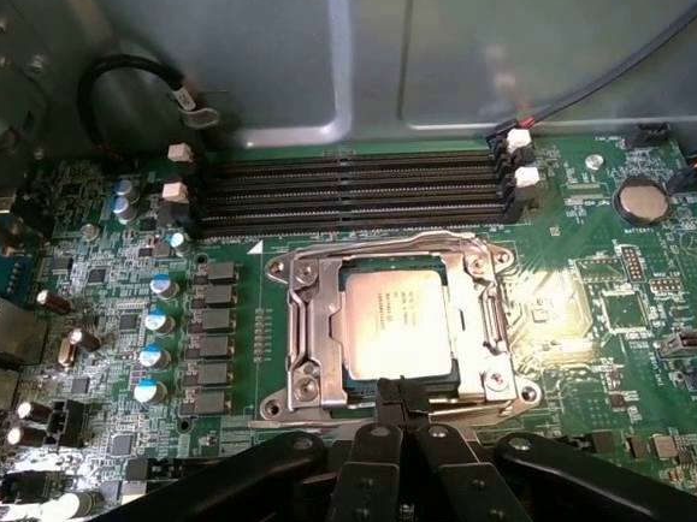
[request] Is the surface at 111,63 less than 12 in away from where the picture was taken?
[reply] yes
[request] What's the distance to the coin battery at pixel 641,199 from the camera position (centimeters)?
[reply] I'd estimate 20.5 cm.
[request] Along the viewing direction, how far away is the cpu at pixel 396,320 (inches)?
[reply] I'd say 7.2 in.
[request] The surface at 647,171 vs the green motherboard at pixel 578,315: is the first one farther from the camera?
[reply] yes
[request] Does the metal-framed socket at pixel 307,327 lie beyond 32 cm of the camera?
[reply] no
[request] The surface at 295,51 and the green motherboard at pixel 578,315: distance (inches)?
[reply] Somewhere around 6.1 in.
